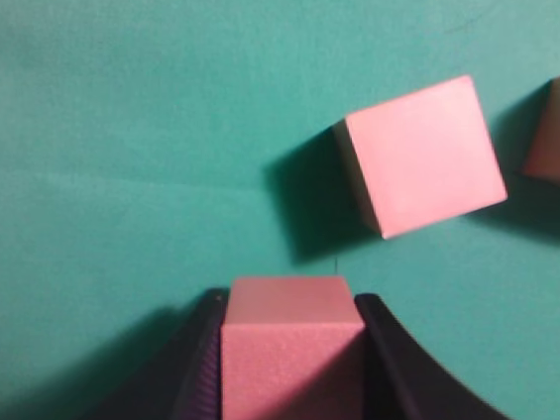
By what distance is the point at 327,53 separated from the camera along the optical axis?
0.455 feet

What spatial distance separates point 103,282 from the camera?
5.77 inches

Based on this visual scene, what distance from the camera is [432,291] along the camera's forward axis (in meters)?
0.146

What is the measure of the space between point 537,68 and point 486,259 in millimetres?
58

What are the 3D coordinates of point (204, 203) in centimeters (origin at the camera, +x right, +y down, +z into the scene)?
(-2.2, -0.2, 14.4)

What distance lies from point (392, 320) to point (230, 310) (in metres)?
0.034

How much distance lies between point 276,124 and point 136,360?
0.267 feet

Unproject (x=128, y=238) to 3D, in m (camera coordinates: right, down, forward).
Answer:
(-0.044, 0.008, 0.145)

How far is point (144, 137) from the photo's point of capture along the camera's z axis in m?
0.142

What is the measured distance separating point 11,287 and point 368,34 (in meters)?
0.128

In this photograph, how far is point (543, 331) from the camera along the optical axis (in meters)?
0.147

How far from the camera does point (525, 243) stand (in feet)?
0.473

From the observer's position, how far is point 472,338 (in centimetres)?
14.7

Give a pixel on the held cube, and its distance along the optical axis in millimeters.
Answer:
(290, 361), 104 millimeters

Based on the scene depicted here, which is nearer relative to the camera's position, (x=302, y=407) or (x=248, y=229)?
(x=302, y=407)

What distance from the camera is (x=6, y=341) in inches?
5.85

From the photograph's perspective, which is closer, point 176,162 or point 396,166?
point 396,166
